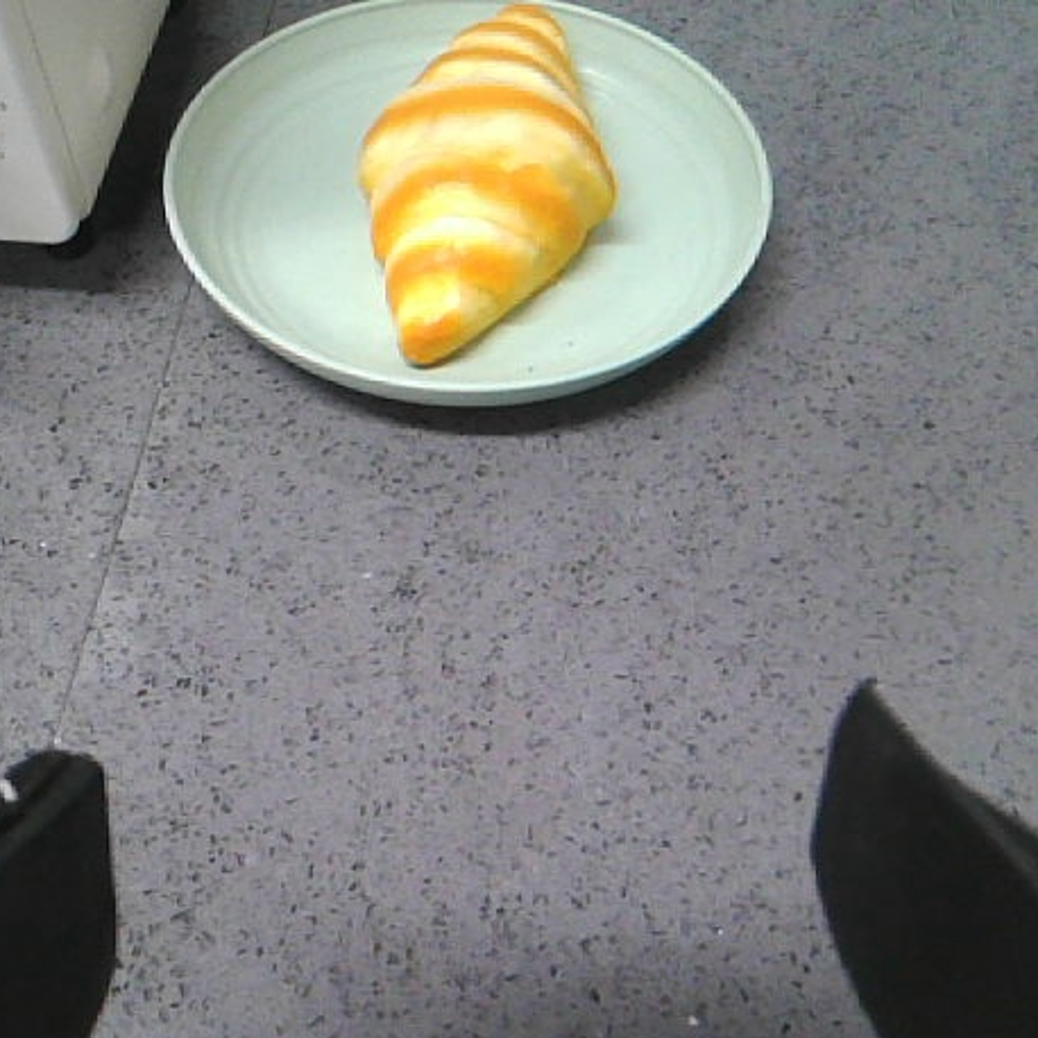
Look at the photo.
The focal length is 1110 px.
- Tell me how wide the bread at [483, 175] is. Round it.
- ~0.08 metres.
